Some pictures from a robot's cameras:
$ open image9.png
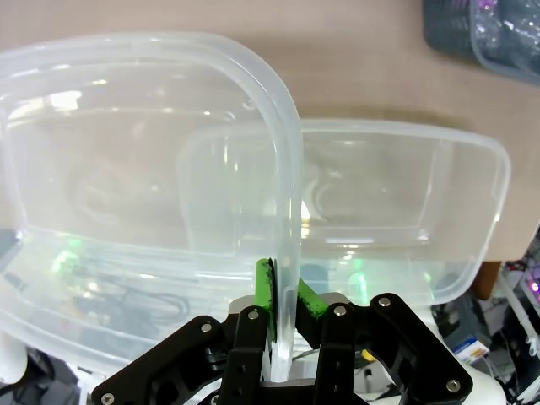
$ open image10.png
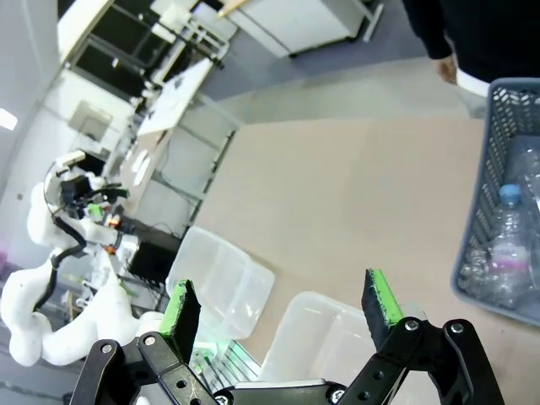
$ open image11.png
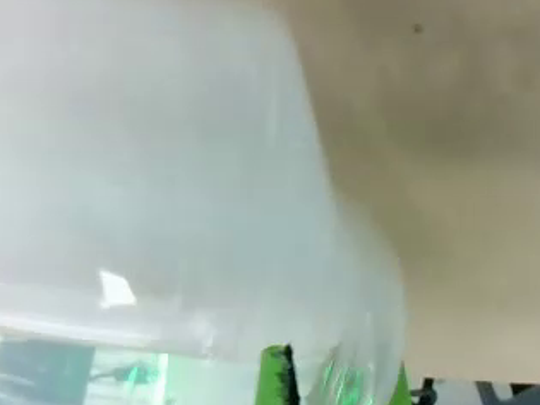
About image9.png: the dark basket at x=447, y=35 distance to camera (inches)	8
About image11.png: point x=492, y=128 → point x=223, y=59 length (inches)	3
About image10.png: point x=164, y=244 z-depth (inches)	78
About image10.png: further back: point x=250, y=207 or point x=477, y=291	point x=250, y=207
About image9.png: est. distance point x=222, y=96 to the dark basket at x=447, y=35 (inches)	9
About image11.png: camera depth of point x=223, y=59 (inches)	7
